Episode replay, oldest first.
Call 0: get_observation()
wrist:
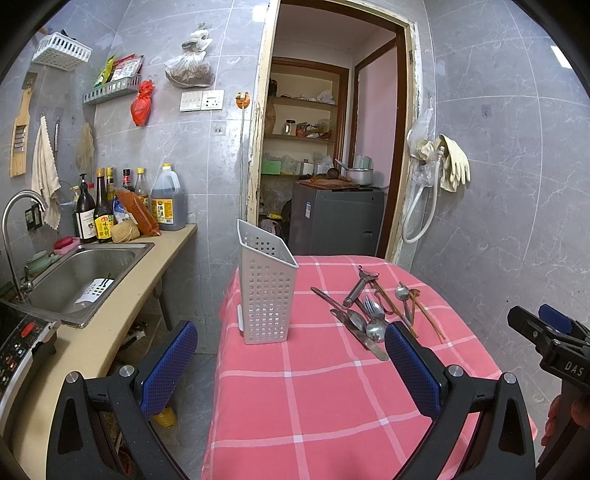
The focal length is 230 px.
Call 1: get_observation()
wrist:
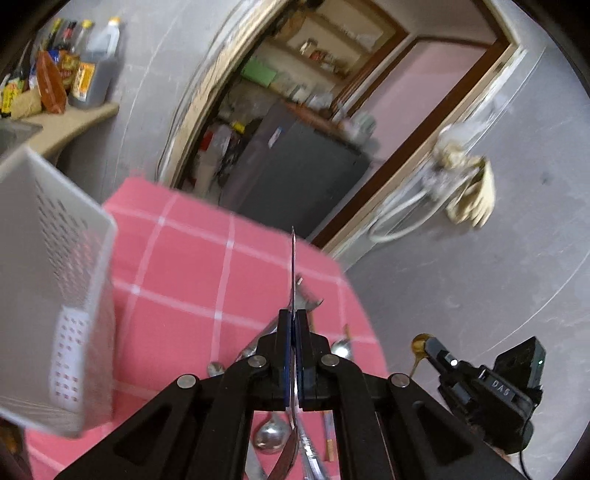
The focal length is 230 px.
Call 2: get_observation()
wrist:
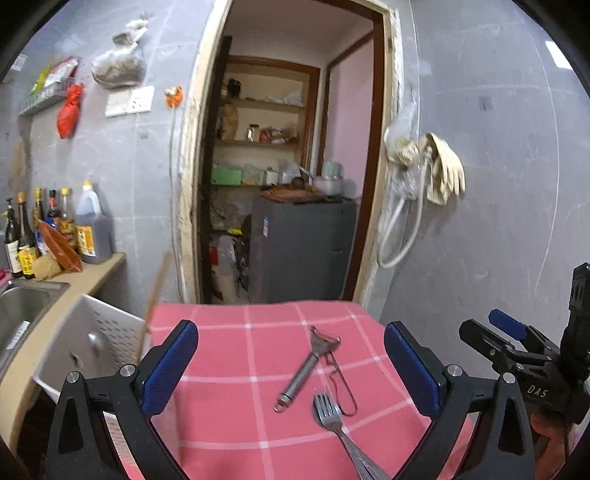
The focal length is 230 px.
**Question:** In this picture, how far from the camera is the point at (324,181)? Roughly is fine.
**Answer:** Approx. 1.28 m

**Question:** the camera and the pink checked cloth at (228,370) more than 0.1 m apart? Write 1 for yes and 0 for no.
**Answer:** 1

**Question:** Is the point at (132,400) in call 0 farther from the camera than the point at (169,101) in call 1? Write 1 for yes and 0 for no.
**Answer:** 0

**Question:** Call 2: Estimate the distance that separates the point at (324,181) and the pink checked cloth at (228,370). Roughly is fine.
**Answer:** Approx. 1.19 m

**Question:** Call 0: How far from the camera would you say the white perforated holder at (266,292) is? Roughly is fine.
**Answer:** Approx. 0.30 m

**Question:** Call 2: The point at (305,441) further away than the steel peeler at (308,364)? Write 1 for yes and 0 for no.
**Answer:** 0

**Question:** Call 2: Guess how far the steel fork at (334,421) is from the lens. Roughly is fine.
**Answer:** Approx. 0.23 m

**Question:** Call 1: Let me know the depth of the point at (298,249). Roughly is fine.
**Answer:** Approx. 0.40 m

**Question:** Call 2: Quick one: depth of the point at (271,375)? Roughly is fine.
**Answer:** Approx. 0.30 m

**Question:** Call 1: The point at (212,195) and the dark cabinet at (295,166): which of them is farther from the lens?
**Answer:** The point at (212,195)

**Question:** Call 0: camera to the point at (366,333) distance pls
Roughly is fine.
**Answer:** Approx. 0.38 m

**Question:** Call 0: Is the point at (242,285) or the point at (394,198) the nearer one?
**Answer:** The point at (242,285)

